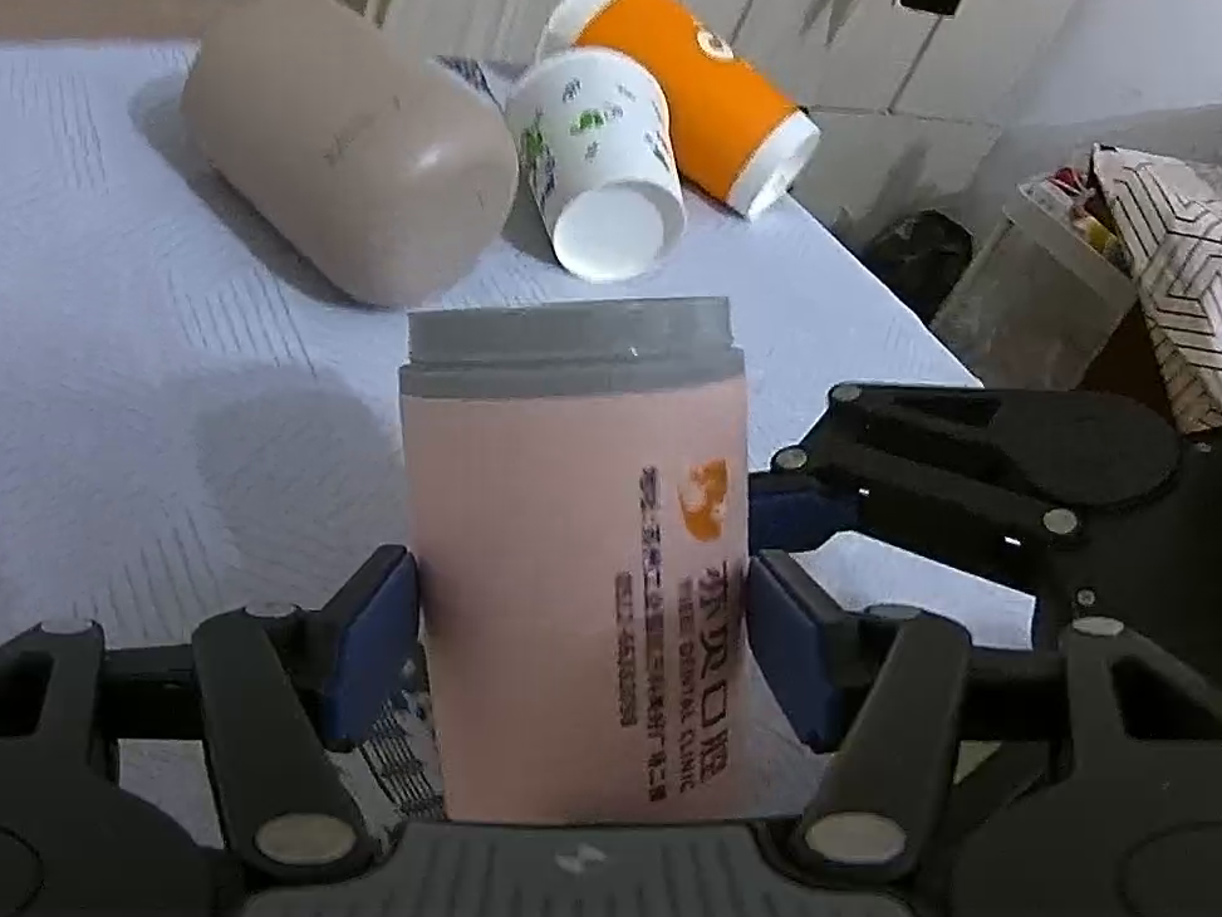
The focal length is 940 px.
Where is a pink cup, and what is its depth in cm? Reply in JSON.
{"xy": [575, 564], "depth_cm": 12.7}
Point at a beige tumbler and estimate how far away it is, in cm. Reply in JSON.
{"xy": [348, 156], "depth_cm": 26.8}
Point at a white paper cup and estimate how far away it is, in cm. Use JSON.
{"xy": [599, 162], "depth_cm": 34.5}
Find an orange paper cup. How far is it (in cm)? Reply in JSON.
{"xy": [695, 88], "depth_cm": 43.7}
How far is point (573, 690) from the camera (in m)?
0.126
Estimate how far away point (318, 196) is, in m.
0.275
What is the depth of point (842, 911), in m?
0.052
